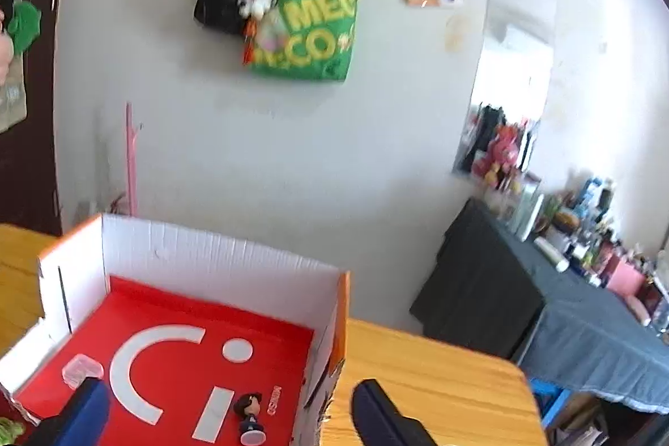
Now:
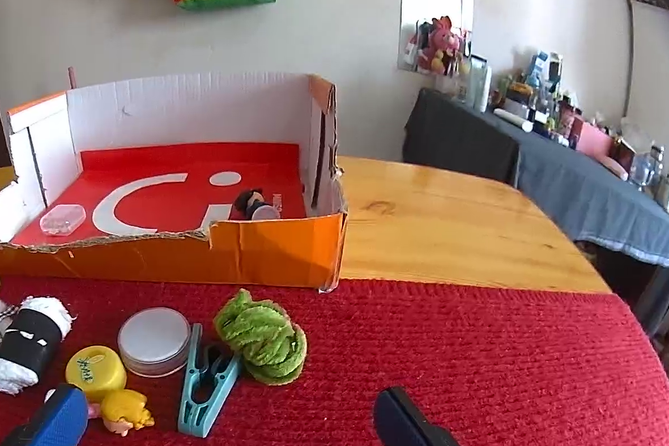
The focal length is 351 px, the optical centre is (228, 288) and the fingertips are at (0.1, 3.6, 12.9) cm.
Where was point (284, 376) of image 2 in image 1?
out of view
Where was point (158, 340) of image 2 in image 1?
out of view
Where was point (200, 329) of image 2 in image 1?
out of view
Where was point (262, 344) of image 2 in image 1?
out of view
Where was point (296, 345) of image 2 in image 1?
out of view
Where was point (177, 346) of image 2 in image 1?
out of view
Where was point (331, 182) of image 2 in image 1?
[315, 431]
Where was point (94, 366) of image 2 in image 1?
out of view
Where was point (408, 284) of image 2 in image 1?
out of view
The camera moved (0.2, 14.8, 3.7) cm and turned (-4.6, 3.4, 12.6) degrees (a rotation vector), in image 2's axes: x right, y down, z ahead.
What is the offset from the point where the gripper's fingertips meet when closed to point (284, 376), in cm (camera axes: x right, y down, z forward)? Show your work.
Same point in image 1: out of view, so can't triangulate
Estimated depth ≈ 15.5 cm
Right of the camera ≈ 2.6 cm
Down from the camera ≈ 4.0 cm
Offset = (right, down, depth) - fingertips = (2.6, 4.0, 15.5) - (0.1, 3.6, 12.9) = (2.5, 0.4, 2.6) cm
Between the fingers? no
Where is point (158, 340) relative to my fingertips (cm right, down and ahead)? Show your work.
Same point in image 1: out of view, so can't triangulate
Estimated depth ≈ 17.3 cm
Right of the camera = (x - centre x) * depth / focal length = (158 - 228) * 17.3 / 351 = -3.5 cm
Down from the camera = (y - centre y) * depth / focal length = (340 - 288) * 17.3 / 351 = 2.6 cm
Offset = (right, down, depth) - fingertips = (-3.5, 2.6, 17.3) - (0.1, 3.6, 12.9) = (-3.6, -1.0, 4.4) cm
Between the fingers? no
